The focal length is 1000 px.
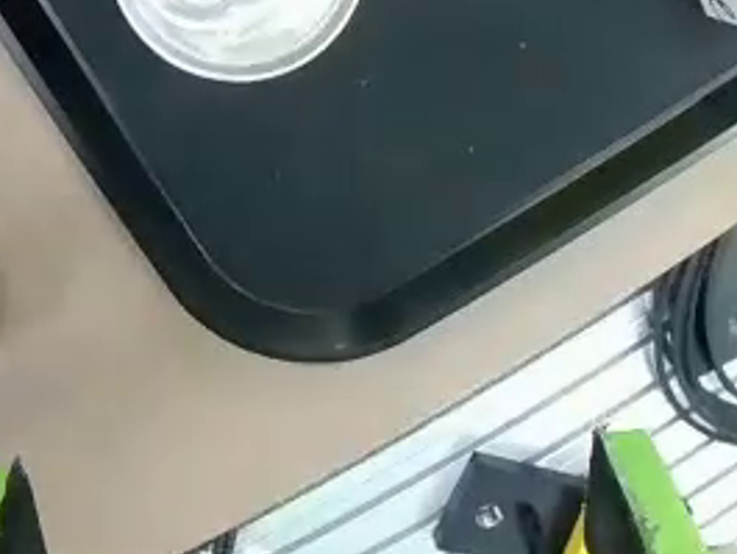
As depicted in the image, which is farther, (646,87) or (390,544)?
(390,544)

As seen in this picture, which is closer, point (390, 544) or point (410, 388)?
point (410, 388)

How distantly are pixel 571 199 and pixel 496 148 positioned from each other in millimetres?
33

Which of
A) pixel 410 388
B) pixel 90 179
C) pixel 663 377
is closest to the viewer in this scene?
pixel 90 179

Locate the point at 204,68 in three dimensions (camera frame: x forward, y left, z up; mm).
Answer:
(304, 51, 65)

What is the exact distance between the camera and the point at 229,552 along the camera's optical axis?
1.758 feet

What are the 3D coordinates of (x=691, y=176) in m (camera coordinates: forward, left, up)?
(0.354, -0.119, 0.035)

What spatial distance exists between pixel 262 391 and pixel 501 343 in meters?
0.090

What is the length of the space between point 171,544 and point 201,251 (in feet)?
0.410

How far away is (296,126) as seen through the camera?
322mm

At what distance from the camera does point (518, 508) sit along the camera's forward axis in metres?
0.565

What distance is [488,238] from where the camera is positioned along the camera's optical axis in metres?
0.348

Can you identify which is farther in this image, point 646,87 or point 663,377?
point 663,377

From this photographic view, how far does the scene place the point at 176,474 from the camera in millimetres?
368

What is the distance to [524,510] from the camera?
565 mm

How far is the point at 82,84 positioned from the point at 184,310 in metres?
0.083

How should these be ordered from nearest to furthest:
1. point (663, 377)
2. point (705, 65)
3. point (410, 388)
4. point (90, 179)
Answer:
1. point (90, 179)
2. point (705, 65)
3. point (410, 388)
4. point (663, 377)

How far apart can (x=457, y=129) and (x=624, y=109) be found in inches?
2.41

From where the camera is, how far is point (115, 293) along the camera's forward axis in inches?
13.20

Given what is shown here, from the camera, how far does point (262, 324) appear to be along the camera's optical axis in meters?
0.341

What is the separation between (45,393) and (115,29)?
0.437 feet

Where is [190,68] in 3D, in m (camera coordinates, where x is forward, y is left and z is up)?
(0.304, 0.055, 0.065)

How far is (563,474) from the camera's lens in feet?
1.868
